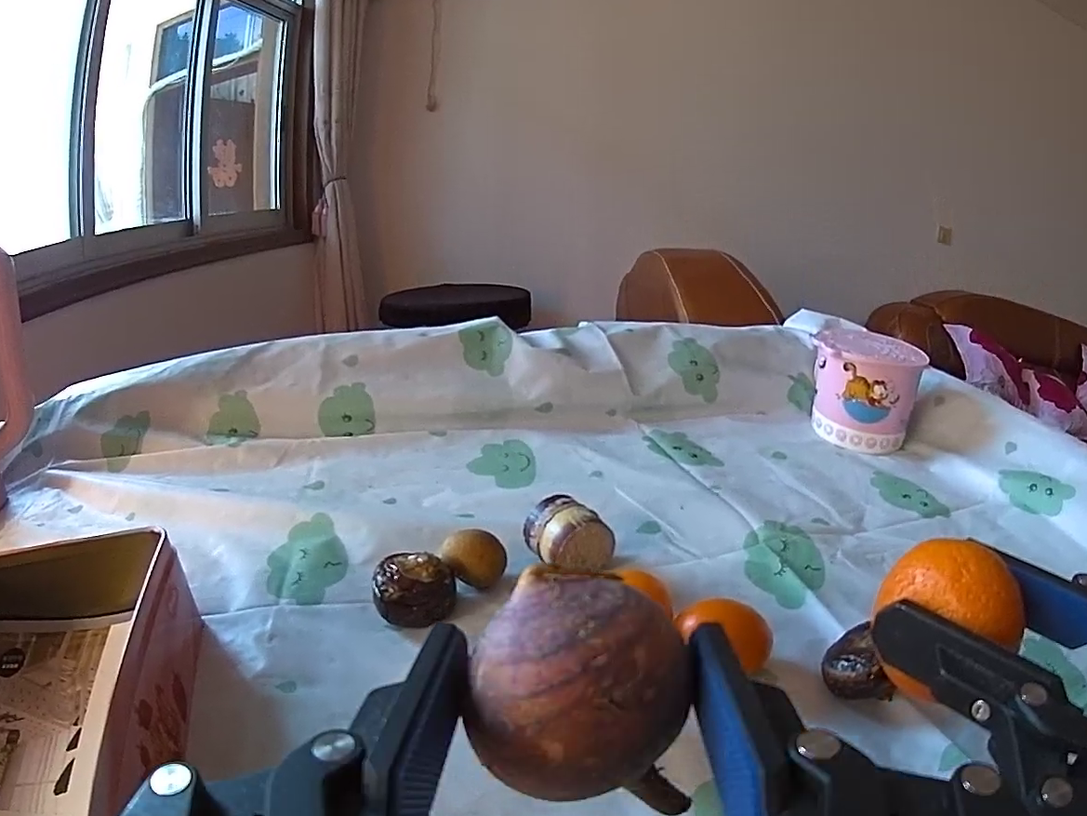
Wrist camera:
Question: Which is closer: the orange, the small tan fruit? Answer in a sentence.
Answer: Checking the orange against the small tan fruit, the one with less depth is the orange.

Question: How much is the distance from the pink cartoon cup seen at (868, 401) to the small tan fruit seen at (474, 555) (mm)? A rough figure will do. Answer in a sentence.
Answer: The small tan fruit lies at a distance from the pink cartoon cup of about 328 millimetres.

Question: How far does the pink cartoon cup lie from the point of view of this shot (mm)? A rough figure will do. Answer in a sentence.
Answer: Looking through the camera, the pink cartoon cup is about 398 millimetres away.

